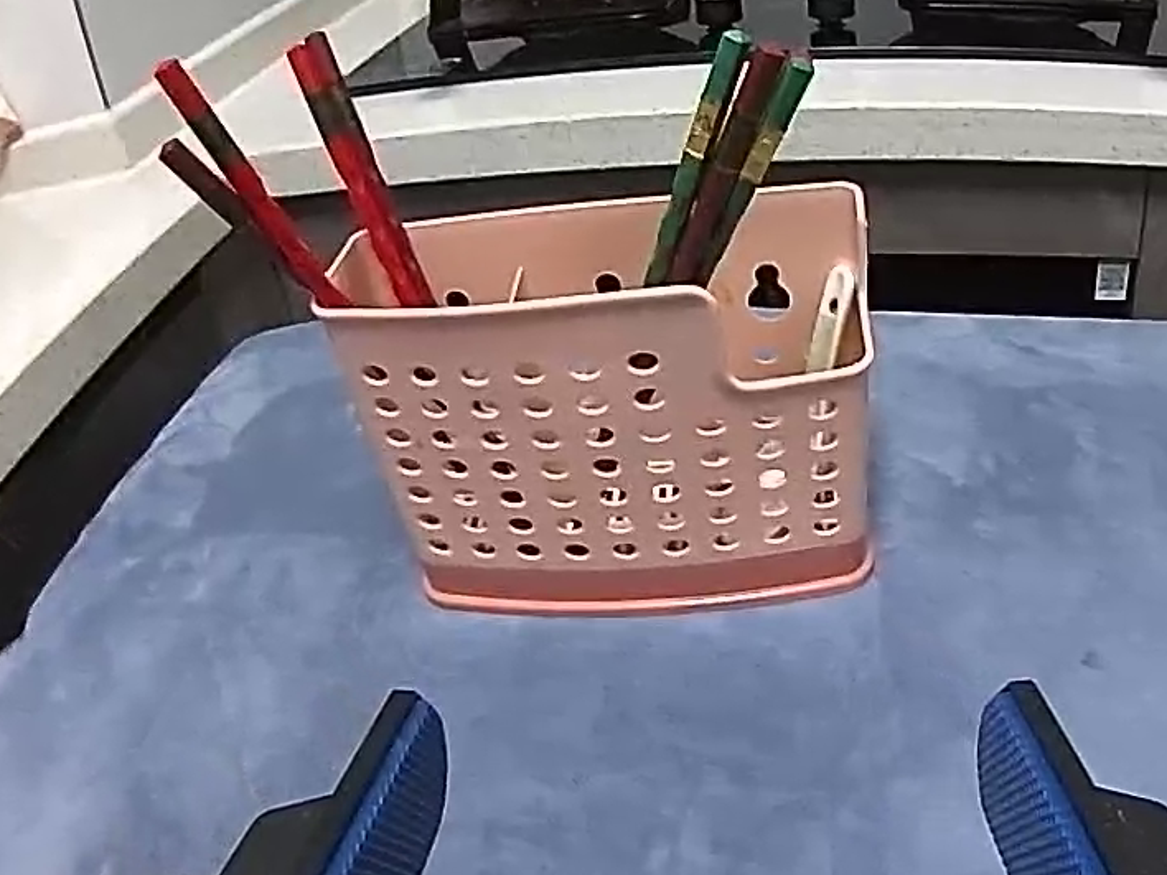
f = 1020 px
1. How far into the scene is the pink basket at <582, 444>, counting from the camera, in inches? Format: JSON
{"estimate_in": 13.7}
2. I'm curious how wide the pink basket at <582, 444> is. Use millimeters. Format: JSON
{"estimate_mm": 178}
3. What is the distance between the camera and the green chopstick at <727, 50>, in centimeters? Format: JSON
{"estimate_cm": 26.0}
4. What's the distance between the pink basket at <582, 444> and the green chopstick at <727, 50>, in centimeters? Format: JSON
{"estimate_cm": 14.5}
